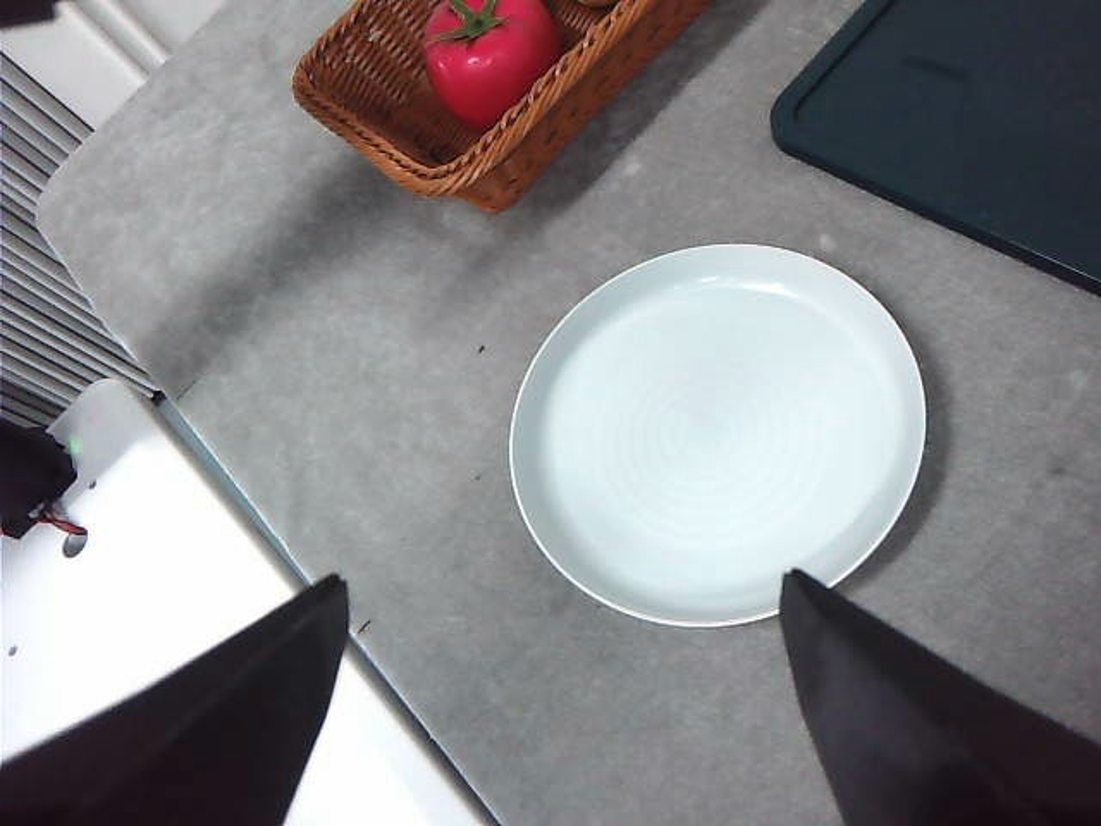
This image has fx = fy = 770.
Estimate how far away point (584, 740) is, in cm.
32.6
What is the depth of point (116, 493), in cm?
48.2
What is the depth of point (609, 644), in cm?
33.9
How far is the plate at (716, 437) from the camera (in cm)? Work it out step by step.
Physical span ≈ 18.5 cm
Edges: (528, 528), (905, 339)
Span in pixels = sqrt((905 - 528)^2 + (528 - 339)^2) = 422 px
Distance = focal length * physical span / span in pixels = 770 * 18.5 / 422 = 33.8 cm
